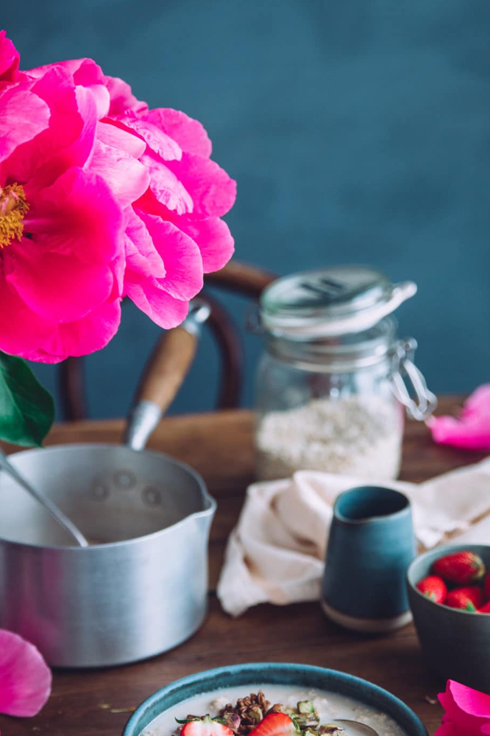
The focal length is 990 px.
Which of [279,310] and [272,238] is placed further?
[272,238]

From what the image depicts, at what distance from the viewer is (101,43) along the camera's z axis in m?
2.27

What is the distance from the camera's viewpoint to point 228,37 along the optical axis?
2332 mm

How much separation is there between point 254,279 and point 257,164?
863 mm

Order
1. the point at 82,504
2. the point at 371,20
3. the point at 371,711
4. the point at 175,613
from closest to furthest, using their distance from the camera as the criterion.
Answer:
the point at 371,711, the point at 175,613, the point at 82,504, the point at 371,20

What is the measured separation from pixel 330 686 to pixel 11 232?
1.29 feet

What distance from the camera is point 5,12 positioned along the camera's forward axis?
7.28 ft

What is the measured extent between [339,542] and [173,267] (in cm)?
36

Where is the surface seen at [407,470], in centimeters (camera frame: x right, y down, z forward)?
(21, 13, 126)

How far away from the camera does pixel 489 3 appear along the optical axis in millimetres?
2431

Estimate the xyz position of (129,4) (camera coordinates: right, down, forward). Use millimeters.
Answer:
(-258, -811, 2255)

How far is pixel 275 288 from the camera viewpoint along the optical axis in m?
1.17

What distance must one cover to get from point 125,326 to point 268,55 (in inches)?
28.3

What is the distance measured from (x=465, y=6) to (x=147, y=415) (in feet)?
5.77

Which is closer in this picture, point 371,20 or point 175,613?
point 175,613

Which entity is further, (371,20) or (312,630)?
(371,20)

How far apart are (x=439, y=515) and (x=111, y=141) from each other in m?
0.63

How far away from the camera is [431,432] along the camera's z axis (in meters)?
1.37

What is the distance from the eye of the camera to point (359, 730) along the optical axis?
2.21 ft

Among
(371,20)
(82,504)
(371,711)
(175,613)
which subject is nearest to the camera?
(371,711)

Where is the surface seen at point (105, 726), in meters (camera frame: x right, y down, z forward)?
(-0.11, 0.27, 0.75)

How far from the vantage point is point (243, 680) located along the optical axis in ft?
2.36

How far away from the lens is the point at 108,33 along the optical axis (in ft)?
7.44
